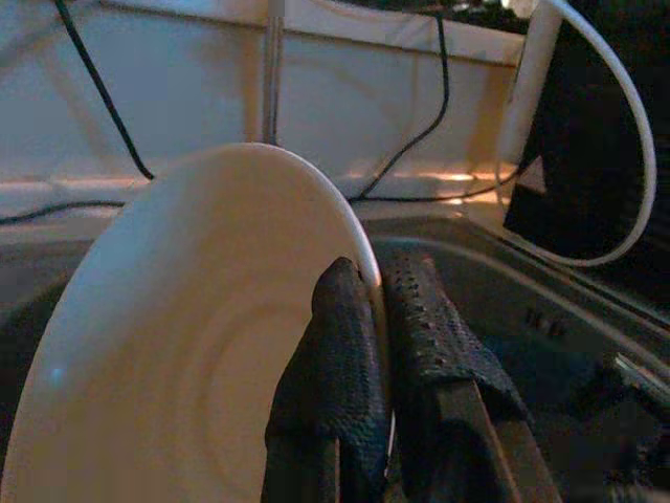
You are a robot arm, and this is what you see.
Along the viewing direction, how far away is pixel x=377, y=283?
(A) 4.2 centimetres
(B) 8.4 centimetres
(B) 8.4 centimetres
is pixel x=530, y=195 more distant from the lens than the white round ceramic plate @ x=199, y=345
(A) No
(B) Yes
(B) Yes
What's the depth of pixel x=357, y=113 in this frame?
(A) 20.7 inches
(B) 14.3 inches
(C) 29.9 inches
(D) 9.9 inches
(A) 20.7 inches
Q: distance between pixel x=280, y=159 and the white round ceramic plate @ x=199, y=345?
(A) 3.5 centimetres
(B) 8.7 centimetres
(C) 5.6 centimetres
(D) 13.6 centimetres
(B) 8.7 centimetres
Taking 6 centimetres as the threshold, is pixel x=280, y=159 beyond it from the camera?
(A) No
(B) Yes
(B) Yes
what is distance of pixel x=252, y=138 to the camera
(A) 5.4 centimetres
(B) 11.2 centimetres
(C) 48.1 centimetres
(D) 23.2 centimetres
(C) 48.1 centimetres
